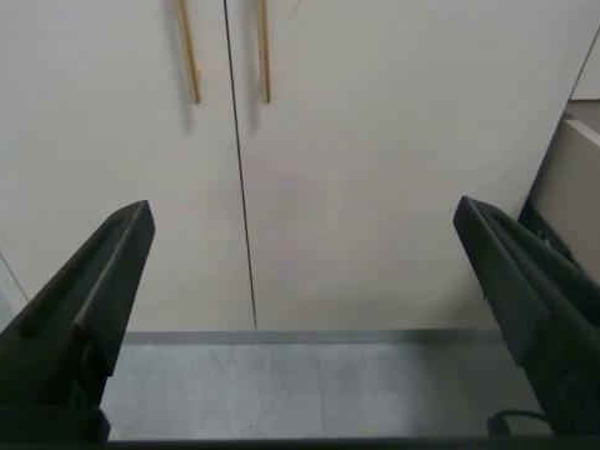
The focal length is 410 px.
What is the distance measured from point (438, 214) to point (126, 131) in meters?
0.45

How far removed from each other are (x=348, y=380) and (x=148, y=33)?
0.67m

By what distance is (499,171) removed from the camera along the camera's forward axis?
1.876 feet

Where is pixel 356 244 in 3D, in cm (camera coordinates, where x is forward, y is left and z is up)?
(63.9, -8.8, -3.0)

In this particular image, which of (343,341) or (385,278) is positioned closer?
(385,278)

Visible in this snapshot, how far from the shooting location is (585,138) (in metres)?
0.52

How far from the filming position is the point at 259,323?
74.7 centimetres

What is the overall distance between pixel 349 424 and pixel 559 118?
58.3 cm

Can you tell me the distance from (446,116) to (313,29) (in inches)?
7.85

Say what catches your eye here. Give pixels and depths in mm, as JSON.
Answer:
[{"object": "cabinet doors", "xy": [379, 163], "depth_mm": 553}, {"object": "floor", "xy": [290, 388], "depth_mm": 771}]

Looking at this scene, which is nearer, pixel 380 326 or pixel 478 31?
pixel 478 31

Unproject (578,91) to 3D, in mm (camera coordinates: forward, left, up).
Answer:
(507, -336, 161)

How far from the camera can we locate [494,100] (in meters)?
0.51

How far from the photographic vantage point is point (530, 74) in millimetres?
490

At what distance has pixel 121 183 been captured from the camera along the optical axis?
21.47 inches

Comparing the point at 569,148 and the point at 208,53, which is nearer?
the point at 208,53

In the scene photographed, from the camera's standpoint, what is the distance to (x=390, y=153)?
21.43 inches

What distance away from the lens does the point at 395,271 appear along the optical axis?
681 millimetres
